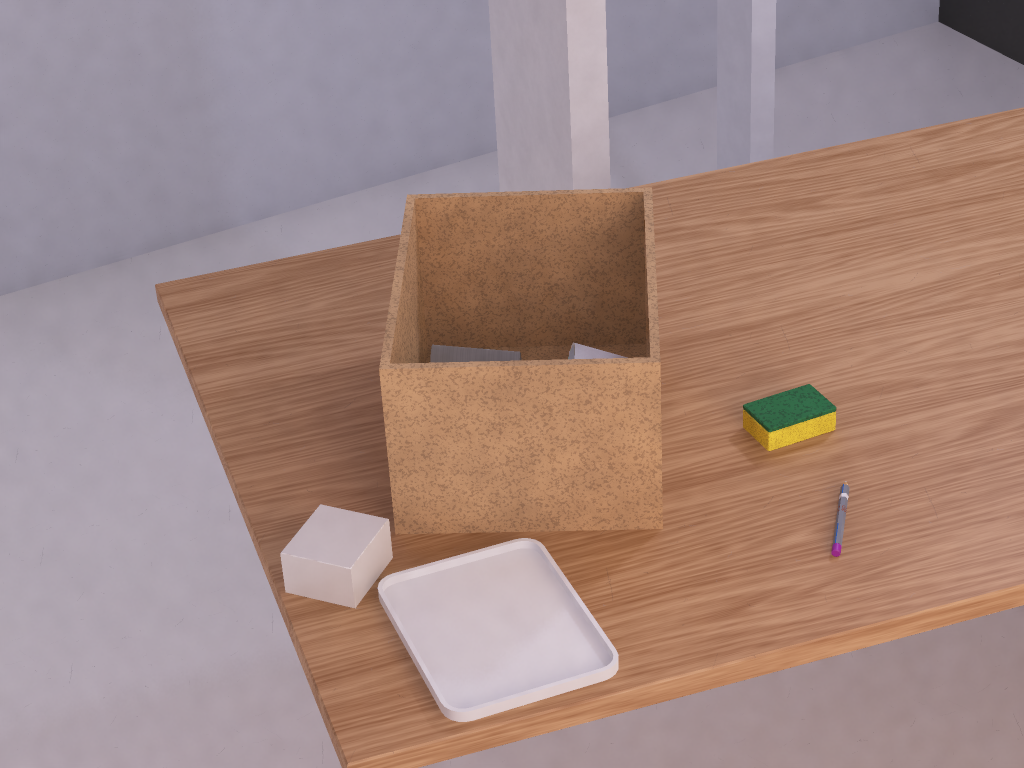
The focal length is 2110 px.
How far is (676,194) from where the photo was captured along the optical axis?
3028 millimetres

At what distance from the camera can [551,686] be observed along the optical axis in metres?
2.125

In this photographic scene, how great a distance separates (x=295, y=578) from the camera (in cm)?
227.8

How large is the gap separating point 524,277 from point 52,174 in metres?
2.164

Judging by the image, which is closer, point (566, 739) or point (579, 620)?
point (579, 620)

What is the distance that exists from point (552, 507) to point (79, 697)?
1.401 meters

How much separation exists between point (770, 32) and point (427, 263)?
158.7cm

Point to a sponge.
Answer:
(789,417)

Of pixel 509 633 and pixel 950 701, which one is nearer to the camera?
pixel 509 633

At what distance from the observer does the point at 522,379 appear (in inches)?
88.90

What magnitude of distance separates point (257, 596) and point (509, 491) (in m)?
1.423

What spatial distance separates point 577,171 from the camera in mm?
3489

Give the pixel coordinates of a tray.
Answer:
(496, 629)

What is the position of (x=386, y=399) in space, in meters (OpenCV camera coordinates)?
(-0.135, 0.017, 2.278)

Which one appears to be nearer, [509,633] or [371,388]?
[509,633]

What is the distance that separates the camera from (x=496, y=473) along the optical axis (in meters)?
2.326

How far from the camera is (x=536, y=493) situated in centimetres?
233.9

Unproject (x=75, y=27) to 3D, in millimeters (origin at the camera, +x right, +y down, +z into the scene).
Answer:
(-909, -743, 4403)

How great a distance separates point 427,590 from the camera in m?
2.283
